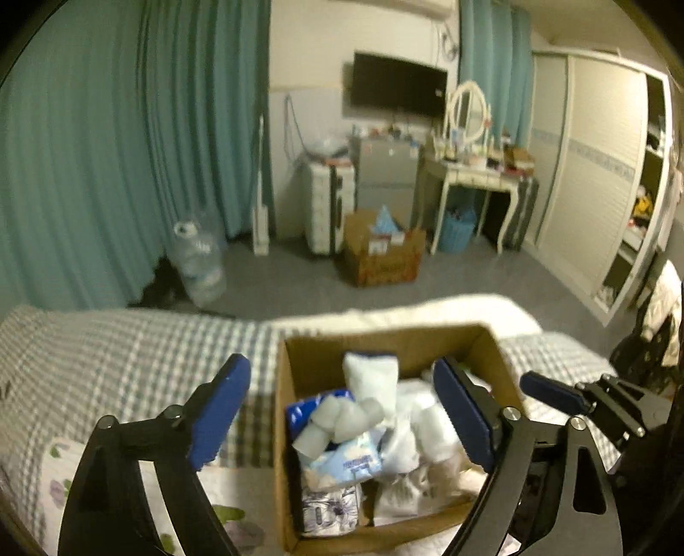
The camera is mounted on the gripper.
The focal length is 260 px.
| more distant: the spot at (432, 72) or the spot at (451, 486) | The spot at (432, 72). |
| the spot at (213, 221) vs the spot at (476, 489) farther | The spot at (213, 221). |
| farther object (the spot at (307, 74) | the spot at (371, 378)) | The spot at (307, 74). |
